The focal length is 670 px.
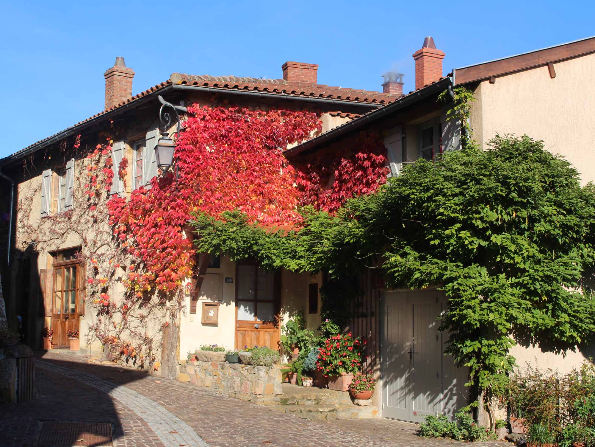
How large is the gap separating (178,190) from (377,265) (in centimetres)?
415

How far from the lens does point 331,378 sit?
458 inches

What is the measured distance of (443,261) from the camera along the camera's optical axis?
28.2 feet

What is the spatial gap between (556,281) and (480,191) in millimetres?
1565

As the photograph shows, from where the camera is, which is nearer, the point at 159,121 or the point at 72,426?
the point at 72,426

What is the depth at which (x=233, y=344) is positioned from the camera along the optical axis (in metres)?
13.4

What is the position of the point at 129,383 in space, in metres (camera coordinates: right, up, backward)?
(-3.01, -2.87, -12.00)

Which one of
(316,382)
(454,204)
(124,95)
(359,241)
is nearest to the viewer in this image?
(454,204)

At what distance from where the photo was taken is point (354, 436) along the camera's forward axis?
30.2ft

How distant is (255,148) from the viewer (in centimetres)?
1382

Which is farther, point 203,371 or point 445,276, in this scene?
point 203,371

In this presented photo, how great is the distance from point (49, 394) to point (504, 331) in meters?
6.87

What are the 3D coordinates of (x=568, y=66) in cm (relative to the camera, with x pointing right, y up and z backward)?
(414, 239, -1028)

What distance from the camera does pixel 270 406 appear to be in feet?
35.1

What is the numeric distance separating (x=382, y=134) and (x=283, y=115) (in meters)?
3.13

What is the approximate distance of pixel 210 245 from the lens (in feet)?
39.6

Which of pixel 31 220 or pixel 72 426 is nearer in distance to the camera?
pixel 72 426

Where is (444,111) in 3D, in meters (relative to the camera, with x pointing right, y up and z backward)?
(2.31, 1.76, -10.52)

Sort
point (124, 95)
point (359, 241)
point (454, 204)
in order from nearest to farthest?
point (454, 204) → point (359, 241) → point (124, 95)

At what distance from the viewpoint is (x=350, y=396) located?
448 inches

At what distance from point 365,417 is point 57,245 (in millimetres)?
9704

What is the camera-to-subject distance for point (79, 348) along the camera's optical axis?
51.4 ft

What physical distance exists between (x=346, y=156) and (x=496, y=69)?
3.76 m
